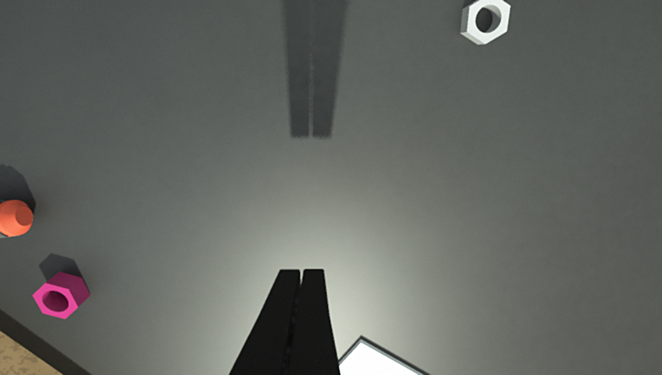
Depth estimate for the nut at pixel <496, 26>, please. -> 117 millimeters
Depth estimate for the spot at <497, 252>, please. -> 152 millimeters
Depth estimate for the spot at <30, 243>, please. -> 150 millimeters
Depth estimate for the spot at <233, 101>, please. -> 130 millimeters
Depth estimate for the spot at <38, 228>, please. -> 148 millimeters
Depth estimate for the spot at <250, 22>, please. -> 121 millimeters
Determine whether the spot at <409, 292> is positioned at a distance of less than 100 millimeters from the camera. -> No
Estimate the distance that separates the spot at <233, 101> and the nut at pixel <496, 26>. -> 93 millimeters
